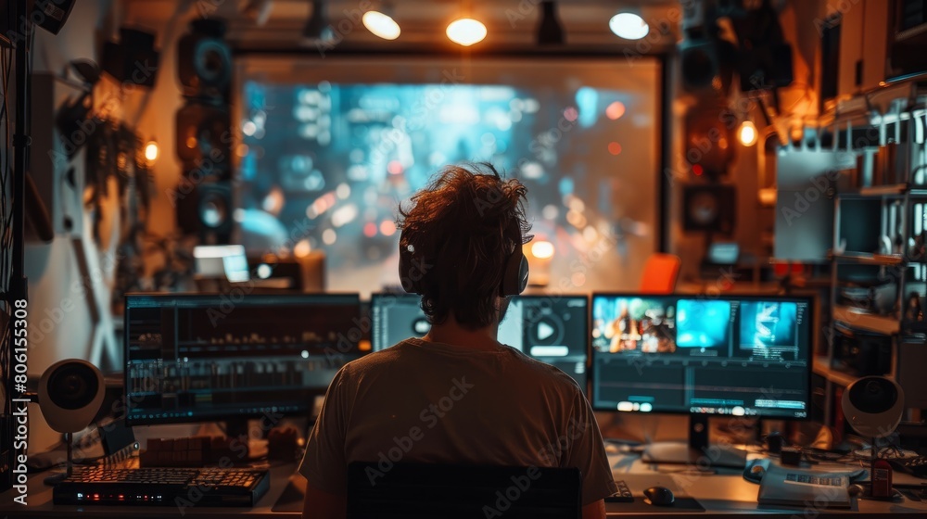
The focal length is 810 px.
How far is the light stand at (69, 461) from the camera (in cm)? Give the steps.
Opposite edges: (72, 433), (47, 485)
Actual size ≈ 15.3 cm
Size in the image = √((72 − 47)² + (485 − 433)²) = 58 px
Depth = focal length × actual size ÷ size in the image = 810 × 15.3 ÷ 58 = 213.7 cm
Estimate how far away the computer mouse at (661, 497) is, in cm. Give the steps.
Opposite edges: (644, 495), (674, 496)
Actual size ≈ 7.6 cm
Size in the image = √((674 − 644)² + (496 − 495)²) = 30 px
Depth = focal length × actual size ÷ size in the image = 810 × 7.6 ÷ 30 = 205.2 cm
